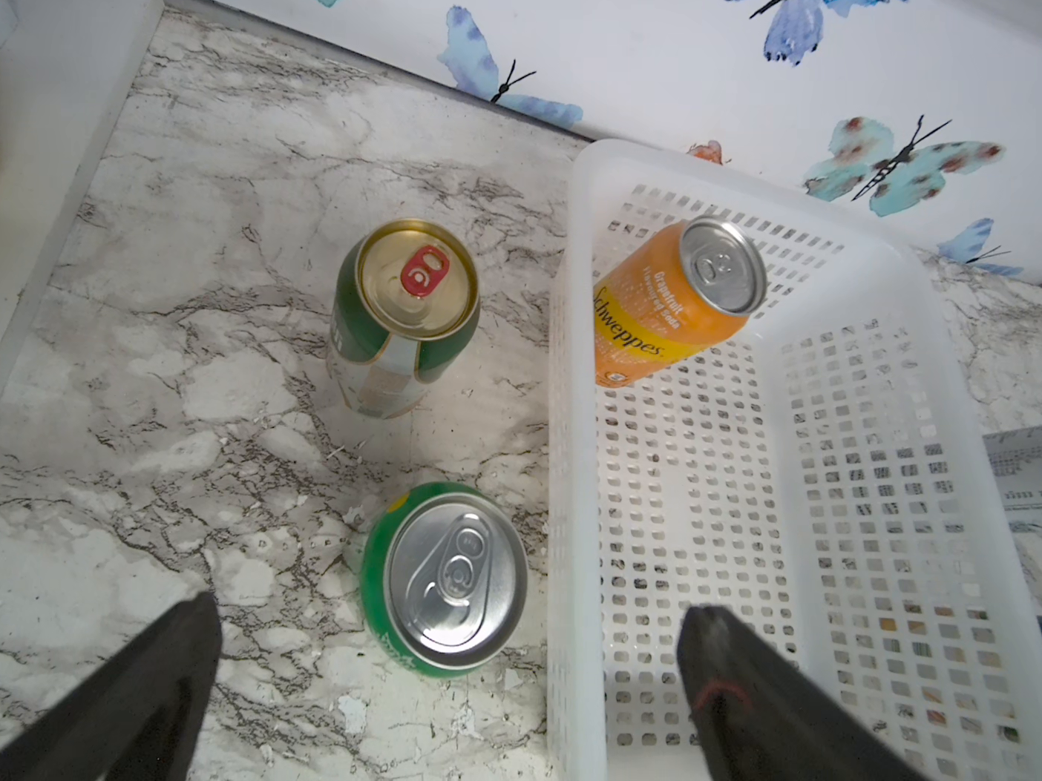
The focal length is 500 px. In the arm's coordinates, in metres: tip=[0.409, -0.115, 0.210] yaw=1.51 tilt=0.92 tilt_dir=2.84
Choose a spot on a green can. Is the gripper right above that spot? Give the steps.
Green can: at (443, 575)
Going straight down, the gripper lands at: (376, 606)
Error right in the picture ≈ 0.023 m
Error up in the picture ≈ 0.008 m
Picture right, in the arm's axes = (cos(yaw), sin(yaw)) = (cos(1.51), sin(1.51)) = (0.061, 0.998)
Picture up, in the arm's axes = (-sin(yaw), cos(yaw)) = (-0.998, 0.061)
Move = error right · picture right + error up · picture up = 0.023 · (0.061, 0.998) + 0.008 · (-0.998, 0.061) = (-0.007, 0.023) m
New position = tip + move = (0.409, -0.115) + (-0.007, 0.023) = (0.402, -0.092) m
Distance to move = √((-0.007)² + 0.023²) = 0.024 m
Lined up (within 0.02 m)? 0.024 ≥ 0.02, so no
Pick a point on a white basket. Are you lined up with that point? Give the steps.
White basket: at (779, 479)
Going straight down, the gripper lands at: (376, 606)
Error right in the picture ≈ 0.308 m
Error up in the picture ≈ 0.068 m
Picture right, in the arm's axes = (cos(yaw), sin(yaw)) = (cos(1.51), sin(1.51)) = (0.061, 0.998)
Picture up, in the arm's axes = (-sin(yaw), cos(yaw)) = (-0.998, 0.061)
Move = error right · picture right + error up · picture up = 0.308 · (0.061, 0.998) + 0.068 · (-0.998, 0.061) = (-0.049, 0.312) m
New position = tip + move = (0.409, -0.115) + (-0.049, 0.312) = (0.360, 0.197) m
Distance to move = √((-0.049)² + 0.312²) = 0.316 m
Lined up (within 0.02 m)? 0.316 ≥ 0.02, so no
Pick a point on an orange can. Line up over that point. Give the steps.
Orange can: at (680, 294)
Going straight down, the gripper lands at: (376, 606)
Error right in the picture ≈ 0.142 m
Error up in the picture ≈ 0.128 m
Picture right, in the arm's axes = (cos(yaw), sin(yaw)) = (cos(1.51), sin(1.51)) = (0.061, 0.998)
Picture up, in the arm's axes = (-sin(yaw), cos(yaw)) = (-0.998, 0.061)
Move = error right · picture right + error up · picture up = 0.142 · (0.061, 0.998) + 0.128 · (-0.998, 0.061) = (-0.119, 0.150) m
New position = tip + move = (0.409, -0.115) + (-0.119, 0.150) = (0.290, 0.035) m
Distance to move = √((-0.119)² + 0.150²) = 0.191 m
Lined up before the move (within 0.02 m)? 0.191 ≥ 0.02, so no
